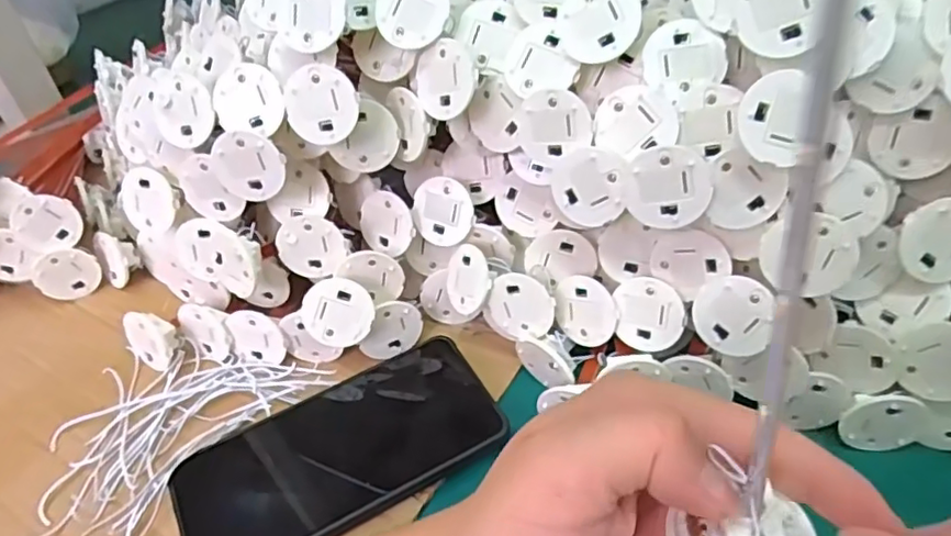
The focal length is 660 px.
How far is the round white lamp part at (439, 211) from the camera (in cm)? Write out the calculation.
Edges: (443, 176), (443, 247)
Actual span ≈ 4.0 cm
Apparent span = 247 − 176 = 71 px
Depth = focal length × actual span / apparent span = 660 × 4.0 / 71 = 37.2 cm
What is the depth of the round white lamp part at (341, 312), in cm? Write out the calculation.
Edges: (298, 312), (375, 312)
Actual span ≈ 4.2 cm
Apparent span = 375 − 298 = 77 px
Depth = focal length × actual span / apparent span = 660 × 4.2 / 77 = 36.0 cm
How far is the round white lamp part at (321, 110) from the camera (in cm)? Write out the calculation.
Edges: (321, 63), (321, 146)
Actual span ≈ 4.2 cm
Apparent span = 146 − 63 = 83 px
Depth = focal length × actual span / apparent span = 660 × 4.2 / 83 = 33.4 cm
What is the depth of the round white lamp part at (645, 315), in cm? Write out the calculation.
Edges: (649, 277), (649, 353)
Actual span ≈ 3.9 cm
Apparent span = 353 − 277 = 76 px
Depth = focal length × actual span / apparent span = 660 × 3.9 / 76 = 33.9 cm
